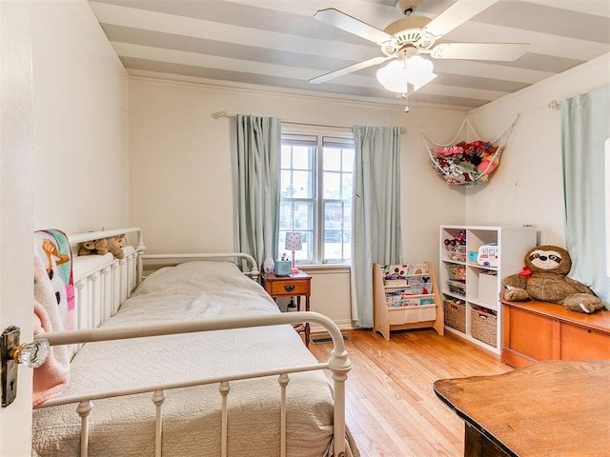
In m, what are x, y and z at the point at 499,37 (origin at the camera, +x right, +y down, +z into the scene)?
(1.26, -1.24, 2.07)

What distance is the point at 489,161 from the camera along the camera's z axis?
10.3ft

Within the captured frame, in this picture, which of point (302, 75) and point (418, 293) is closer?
point (302, 75)

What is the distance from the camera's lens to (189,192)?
114 inches

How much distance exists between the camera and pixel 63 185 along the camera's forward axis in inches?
57.6

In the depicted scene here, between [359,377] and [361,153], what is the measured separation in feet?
6.79

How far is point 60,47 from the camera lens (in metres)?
1.44

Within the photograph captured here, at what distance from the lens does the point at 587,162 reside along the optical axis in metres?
2.44

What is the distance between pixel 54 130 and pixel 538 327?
3211 mm

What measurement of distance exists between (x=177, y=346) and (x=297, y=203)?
2.14 m

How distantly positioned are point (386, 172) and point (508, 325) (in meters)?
1.74

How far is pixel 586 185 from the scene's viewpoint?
2.44m

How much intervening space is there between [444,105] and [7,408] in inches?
153

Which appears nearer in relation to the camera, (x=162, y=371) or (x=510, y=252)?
(x=162, y=371)

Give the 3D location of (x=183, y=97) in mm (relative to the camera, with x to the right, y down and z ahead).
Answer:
(-1083, -1167, 2852)

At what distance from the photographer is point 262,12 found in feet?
6.07

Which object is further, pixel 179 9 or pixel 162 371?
pixel 179 9

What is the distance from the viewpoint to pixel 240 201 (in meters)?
2.92

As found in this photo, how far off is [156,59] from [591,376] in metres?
2.97

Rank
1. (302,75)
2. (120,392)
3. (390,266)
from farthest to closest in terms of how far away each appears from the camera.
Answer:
(390,266) > (302,75) > (120,392)

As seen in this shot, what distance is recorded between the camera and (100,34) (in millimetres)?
1991

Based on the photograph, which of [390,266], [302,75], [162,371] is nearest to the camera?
[162,371]

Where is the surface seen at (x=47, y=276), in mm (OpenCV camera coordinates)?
(-677, 126, 840)
